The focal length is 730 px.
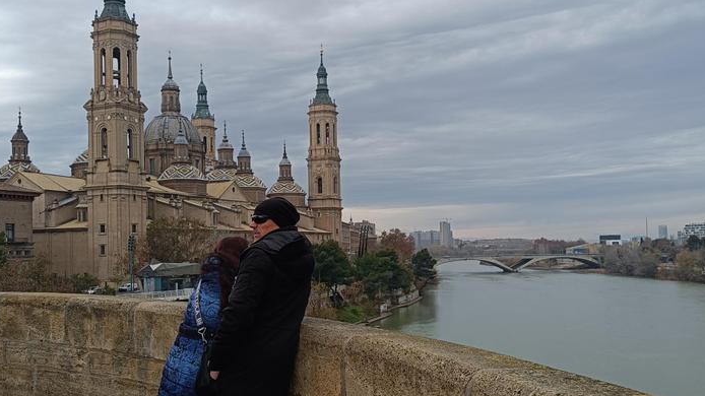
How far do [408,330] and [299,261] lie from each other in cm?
3933

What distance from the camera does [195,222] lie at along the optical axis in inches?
2015

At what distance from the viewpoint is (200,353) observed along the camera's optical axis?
341 centimetres

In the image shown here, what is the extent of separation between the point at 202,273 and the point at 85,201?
54.9 m

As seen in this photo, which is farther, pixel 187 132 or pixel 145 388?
pixel 187 132

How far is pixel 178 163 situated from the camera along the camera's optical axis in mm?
66767

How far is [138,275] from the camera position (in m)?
42.7

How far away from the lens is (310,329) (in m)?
3.38

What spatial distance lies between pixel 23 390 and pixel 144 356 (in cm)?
102

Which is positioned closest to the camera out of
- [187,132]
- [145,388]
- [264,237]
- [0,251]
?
[264,237]

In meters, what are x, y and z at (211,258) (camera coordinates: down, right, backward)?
(0.28, -0.66, -3.41)

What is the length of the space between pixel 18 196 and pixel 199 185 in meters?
17.7

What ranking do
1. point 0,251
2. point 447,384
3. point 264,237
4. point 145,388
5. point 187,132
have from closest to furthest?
1. point 447,384
2. point 264,237
3. point 145,388
4. point 0,251
5. point 187,132

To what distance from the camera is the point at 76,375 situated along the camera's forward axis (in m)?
4.45

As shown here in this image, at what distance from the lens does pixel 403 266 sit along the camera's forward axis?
67.5 m

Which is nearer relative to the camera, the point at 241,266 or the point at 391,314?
the point at 241,266

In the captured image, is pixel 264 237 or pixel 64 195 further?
pixel 64 195

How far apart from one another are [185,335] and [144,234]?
168 feet

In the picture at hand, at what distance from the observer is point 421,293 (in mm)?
71763

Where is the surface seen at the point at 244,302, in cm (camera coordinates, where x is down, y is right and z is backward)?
(41, -43, -291)

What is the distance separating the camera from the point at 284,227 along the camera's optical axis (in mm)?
3272

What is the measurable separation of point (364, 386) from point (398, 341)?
0.26m

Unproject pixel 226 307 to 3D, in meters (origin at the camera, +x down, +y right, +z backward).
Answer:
(0.46, -0.54, -3.10)
